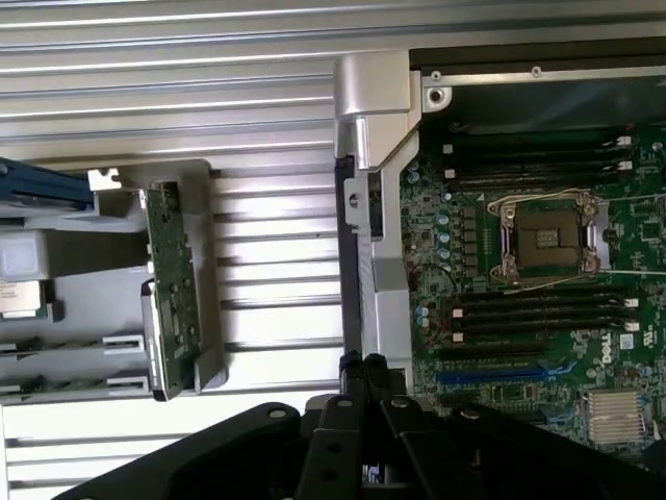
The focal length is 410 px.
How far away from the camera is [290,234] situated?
1.214 ft

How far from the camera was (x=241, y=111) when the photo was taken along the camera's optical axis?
1.201 ft

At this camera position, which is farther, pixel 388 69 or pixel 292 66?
pixel 292 66

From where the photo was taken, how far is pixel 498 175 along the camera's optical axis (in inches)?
13.80

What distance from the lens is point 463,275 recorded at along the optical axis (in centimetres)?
35.5

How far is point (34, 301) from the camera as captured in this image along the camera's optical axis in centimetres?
35.0

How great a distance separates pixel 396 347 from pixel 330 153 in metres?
0.213

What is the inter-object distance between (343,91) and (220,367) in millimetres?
268

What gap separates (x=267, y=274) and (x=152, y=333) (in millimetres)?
113

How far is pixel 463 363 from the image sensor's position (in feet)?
1.174

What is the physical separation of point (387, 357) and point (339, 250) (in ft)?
0.521

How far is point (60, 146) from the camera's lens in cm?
37.1

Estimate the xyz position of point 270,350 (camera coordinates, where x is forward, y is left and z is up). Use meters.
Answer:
(0.375, 0.057, -0.088)

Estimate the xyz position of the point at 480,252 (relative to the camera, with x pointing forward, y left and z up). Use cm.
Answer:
(35.5, -12.8, 0.2)

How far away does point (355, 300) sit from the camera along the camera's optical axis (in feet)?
1.166

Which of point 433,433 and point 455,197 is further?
point 455,197

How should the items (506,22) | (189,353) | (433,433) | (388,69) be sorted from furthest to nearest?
(506,22) → (189,353) → (388,69) → (433,433)

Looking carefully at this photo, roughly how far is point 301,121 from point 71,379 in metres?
0.311

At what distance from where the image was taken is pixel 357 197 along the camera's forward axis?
221 millimetres

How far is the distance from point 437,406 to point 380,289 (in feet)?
0.673

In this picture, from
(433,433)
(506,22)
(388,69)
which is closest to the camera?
(433,433)

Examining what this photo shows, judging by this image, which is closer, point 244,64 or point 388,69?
point 388,69

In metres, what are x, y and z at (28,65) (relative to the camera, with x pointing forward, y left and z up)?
(0.371, 0.278, 0.173)
